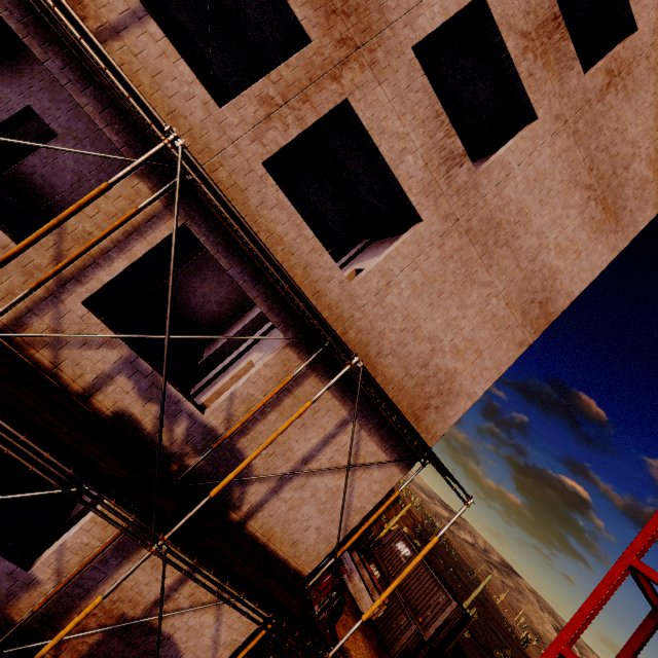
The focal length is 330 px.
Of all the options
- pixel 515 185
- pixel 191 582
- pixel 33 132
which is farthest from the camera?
pixel 33 132

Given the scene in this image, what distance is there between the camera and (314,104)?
630 centimetres

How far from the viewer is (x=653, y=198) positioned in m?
9.54

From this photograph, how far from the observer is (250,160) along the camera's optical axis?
6.09m

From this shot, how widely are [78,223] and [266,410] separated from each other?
4.67m

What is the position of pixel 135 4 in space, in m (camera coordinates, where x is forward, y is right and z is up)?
(5.25, -3.09, 5.18)

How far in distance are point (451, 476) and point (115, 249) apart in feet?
24.2

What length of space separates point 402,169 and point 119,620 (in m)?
10.8

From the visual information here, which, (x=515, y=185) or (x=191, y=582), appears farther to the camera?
(x=515, y=185)

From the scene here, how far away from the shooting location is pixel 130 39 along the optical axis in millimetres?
5293

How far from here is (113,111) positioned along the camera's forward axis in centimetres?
536

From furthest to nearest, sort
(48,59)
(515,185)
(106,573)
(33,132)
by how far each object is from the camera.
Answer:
(33,132)
(515,185)
(106,573)
(48,59)

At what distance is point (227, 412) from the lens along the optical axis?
660 centimetres

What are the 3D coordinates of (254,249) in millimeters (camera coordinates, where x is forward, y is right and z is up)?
(4648, -1053, 1126)

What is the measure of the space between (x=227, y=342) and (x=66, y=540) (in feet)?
28.4

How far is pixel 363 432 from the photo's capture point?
25.0 ft

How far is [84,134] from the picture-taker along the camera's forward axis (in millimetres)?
11672

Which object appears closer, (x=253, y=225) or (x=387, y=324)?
(x=253, y=225)

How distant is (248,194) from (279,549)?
757 centimetres

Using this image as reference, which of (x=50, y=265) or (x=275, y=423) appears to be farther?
(x=275, y=423)

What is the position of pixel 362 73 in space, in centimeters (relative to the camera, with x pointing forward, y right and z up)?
(650, 66, 504)

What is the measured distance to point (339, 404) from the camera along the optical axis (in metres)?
7.35

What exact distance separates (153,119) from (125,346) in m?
3.69
